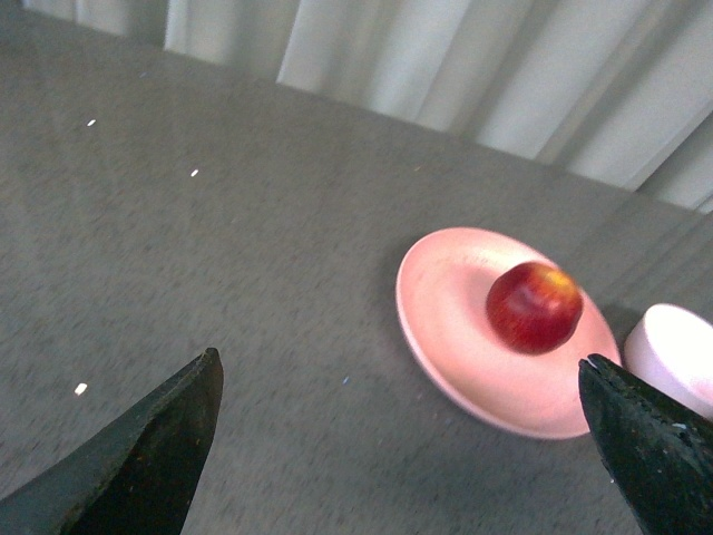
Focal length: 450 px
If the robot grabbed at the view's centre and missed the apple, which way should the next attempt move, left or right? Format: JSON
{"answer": "right"}
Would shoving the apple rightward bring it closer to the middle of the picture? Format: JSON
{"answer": "no"}
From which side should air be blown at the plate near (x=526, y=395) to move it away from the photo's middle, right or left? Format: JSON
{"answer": "left"}
